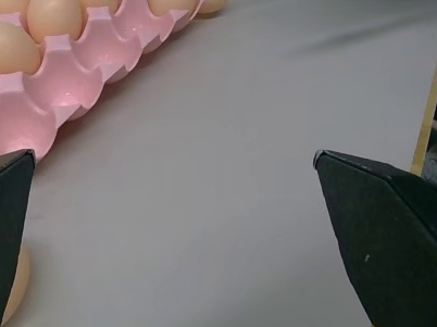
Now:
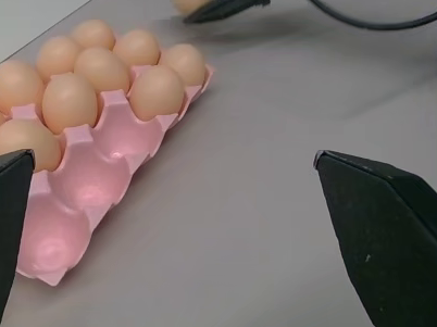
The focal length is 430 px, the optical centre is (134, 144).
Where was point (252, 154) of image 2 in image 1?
[232, 81]
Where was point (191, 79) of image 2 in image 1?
[180, 3]
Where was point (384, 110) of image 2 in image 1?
[374, 52]
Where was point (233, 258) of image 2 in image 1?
[194, 169]
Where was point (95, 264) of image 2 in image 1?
[61, 163]
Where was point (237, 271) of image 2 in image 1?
[196, 180]
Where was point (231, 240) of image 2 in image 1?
[195, 154]
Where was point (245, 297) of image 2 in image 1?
[199, 203]
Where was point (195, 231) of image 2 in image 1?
[162, 144]
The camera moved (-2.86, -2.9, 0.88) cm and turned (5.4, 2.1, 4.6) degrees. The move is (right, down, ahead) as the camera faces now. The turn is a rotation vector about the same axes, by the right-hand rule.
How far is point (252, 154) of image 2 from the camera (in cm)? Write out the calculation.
Same point in image 1: (232, 81)
Lens distortion: small
Without the rotation = (232, 81) rotated by (-5.4, -2.1, -4.6) degrees = (211, 115)
Shift in x = 211 - 252 = -41 px
Pixels from centre = 211 - 134 = 77 px
Depth = (focal length · move right - pixels from centre · move ahead) / shift = (430 · (-2.86) - 77 · 0.88) / (-41) = (-1229.8 - 67.76) / (-41) = -1297.56 / (-41) = 31.6 cm
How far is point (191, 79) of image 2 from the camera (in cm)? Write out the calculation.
Same point in image 1: (180, 3)
Lens distortion: small
Without the rotation = (180, 3) rotated by (-5.4, -2.1, -4.6) degrees = (154, 44)
Shift in x = 154 - 191 = -37 px
Pixels from centre = 154 - 134 = 20 px
Depth = (focal length · move right - pixels from centre · move ahead) / shift = (430 · (-2.86) - 20 · 0.88) / (-37) = (-1229.8 - 17.6) / (-37) = -1247.4 / (-37) = 33.7 cm
